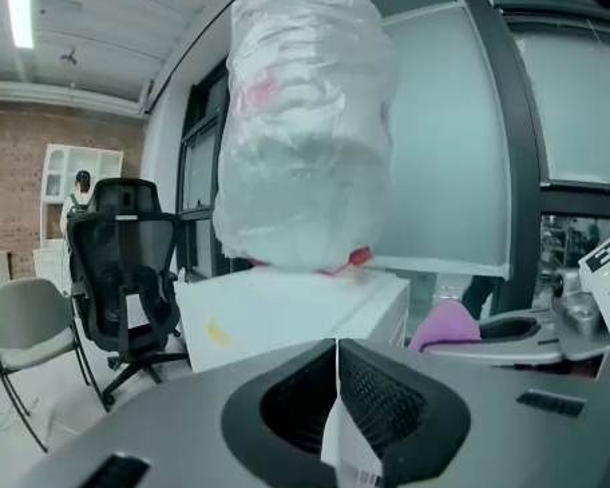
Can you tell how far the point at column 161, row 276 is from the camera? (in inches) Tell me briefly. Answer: Roughly 38.5 inches from the viewpoint.
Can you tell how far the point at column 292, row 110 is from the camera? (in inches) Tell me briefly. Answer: Roughly 7.6 inches from the viewpoint.
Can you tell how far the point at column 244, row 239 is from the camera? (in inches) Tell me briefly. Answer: Roughly 9.6 inches from the viewpoint.
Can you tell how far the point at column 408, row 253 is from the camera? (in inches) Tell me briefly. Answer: Roughly 27.8 inches from the viewpoint.
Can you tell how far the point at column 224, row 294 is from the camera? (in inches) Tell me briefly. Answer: Roughly 10.0 inches from the viewpoint.
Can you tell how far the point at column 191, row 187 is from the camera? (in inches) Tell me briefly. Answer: Roughly 73.8 inches from the viewpoint.
